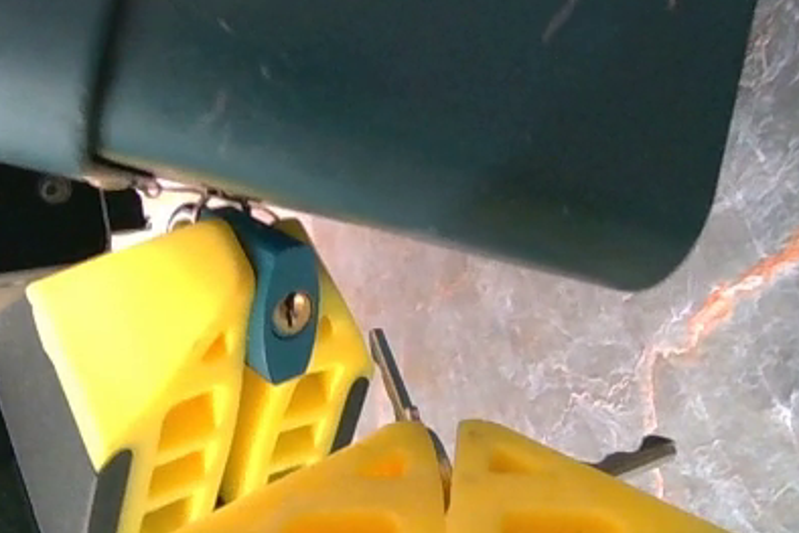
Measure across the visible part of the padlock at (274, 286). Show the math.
Real size ≈ 2.9 cm
Edges: (252, 217), (302, 371)
Size in pixels = sqrt((302 - 252)^2 + (371 - 217)^2) = 162 px
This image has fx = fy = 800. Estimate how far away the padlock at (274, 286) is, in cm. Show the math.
Distance = focal length * real size / size in pixels = 800 * 2.9 / 162 = 14.3 cm
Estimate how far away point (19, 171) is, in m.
0.196
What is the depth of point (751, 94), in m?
0.149
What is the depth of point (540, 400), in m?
0.273
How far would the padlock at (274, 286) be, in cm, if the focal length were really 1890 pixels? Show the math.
Distance = focal length * real size / size in pixels = 1890 * 2.9 / 162 = 33.8 cm
